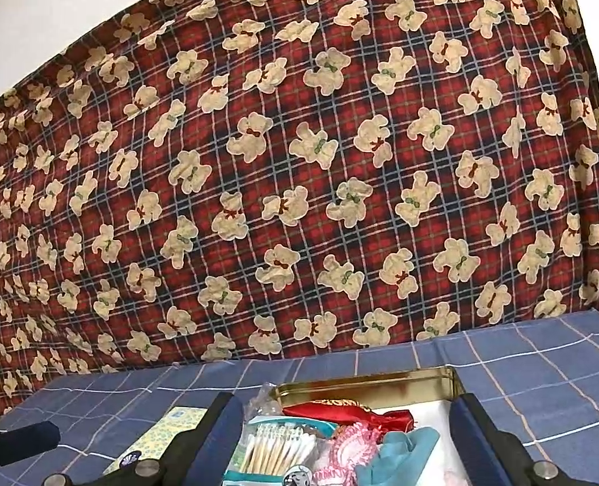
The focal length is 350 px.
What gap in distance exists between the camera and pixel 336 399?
347 millimetres

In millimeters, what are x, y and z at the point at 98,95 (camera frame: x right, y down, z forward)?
(-397, -305, 561)

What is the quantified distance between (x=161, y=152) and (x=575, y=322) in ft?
2.409

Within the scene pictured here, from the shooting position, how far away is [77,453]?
335mm

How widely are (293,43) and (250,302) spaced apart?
1.393ft

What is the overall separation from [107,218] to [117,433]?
365 millimetres

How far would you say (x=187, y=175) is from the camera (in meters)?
0.533

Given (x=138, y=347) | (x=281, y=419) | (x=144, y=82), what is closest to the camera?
(x=281, y=419)

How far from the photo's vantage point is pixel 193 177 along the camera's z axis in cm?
53.3

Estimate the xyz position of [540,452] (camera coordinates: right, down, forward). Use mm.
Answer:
(208, 176, 207)

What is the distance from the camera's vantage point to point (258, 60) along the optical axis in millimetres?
508

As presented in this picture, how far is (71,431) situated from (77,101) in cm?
60.1

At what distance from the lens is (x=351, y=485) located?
17.7 cm

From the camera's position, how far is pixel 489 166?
474mm

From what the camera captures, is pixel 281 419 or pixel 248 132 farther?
pixel 248 132

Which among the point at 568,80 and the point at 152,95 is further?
the point at 152,95

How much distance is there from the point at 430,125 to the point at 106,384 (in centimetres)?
73.8

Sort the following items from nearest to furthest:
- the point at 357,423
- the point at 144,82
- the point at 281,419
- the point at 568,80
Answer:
1. the point at 281,419
2. the point at 357,423
3. the point at 568,80
4. the point at 144,82

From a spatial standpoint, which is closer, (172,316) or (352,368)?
(352,368)

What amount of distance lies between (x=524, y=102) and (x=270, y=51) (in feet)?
1.362

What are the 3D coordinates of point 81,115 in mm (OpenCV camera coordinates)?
(-445, -278, 575)

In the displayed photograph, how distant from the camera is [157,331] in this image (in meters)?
0.586

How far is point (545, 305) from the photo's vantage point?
483 mm
